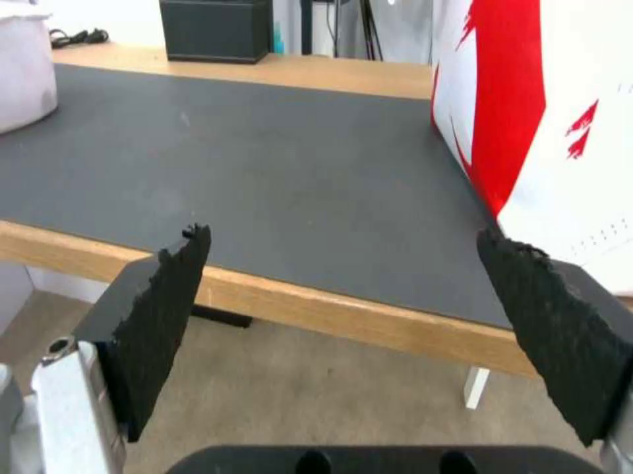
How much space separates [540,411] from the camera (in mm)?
1113

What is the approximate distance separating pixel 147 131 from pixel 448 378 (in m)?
1.135

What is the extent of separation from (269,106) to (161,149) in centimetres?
17.8

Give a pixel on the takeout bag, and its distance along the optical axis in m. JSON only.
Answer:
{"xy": [527, 99], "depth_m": 0.215}

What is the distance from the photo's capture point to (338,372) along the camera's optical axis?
116.5 cm

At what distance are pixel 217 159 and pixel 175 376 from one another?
38.61 inches

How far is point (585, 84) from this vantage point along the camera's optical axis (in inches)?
7.48

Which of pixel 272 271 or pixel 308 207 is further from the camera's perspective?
pixel 308 207

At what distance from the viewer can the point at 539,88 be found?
0.207m

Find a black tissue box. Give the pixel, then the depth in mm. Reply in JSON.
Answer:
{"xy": [215, 29], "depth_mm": 681}

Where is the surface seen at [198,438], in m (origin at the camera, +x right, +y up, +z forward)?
(-0.372, -0.463, 1.008)

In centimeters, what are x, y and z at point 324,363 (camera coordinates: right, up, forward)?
(2.2, -33.7, 119.1)

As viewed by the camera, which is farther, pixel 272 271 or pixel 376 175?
pixel 376 175

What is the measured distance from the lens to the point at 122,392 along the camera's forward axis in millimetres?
75

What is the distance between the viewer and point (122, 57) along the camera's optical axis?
0.709m

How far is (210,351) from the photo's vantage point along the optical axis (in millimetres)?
1227

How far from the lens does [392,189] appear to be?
0.341 metres

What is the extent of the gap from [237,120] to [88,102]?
0.779ft

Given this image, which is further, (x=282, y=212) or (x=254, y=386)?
(x=254, y=386)
